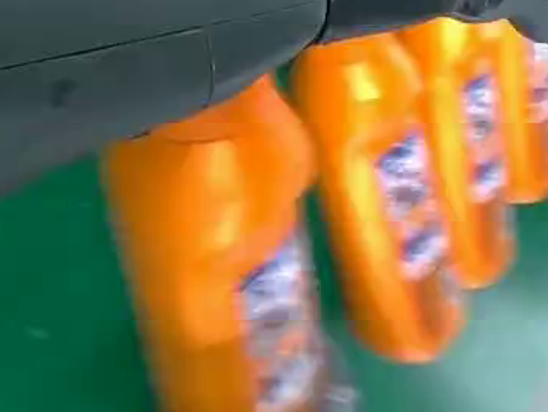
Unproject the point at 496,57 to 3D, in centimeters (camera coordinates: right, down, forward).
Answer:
(17.3, -11.6, 48.8)

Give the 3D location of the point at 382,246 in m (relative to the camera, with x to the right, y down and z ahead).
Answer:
(0.071, 0.026, 0.422)

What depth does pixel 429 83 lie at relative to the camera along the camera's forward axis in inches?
17.46

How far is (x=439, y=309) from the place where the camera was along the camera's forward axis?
1.545ft

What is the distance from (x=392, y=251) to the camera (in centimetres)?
42.6

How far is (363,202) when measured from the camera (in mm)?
403

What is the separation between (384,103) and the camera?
38.0cm

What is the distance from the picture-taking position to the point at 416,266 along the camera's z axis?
0.445 meters

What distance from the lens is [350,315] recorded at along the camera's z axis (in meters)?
0.527

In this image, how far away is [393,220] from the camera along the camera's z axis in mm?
421

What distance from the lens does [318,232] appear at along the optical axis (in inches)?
18.72
